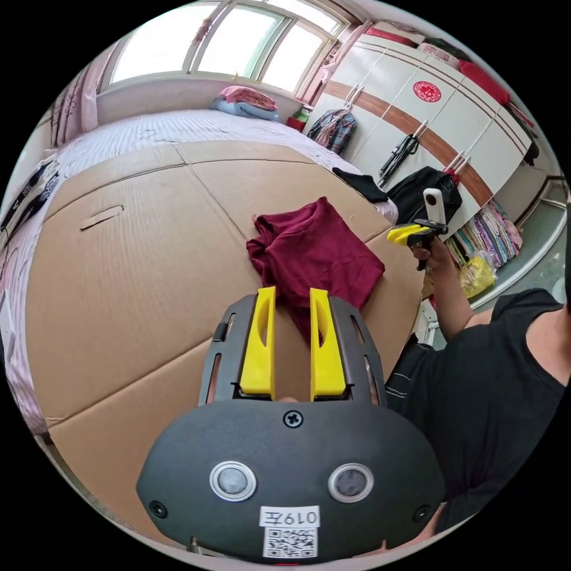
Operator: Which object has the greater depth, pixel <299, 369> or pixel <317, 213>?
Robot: pixel <317, 213>
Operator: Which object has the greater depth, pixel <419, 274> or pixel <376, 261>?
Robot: pixel <419, 274>
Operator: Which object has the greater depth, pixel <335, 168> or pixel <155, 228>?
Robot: pixel <335, 168>
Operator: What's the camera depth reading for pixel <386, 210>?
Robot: around 1.064 meters
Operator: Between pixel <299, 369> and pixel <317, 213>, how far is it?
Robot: around 0.380 meters
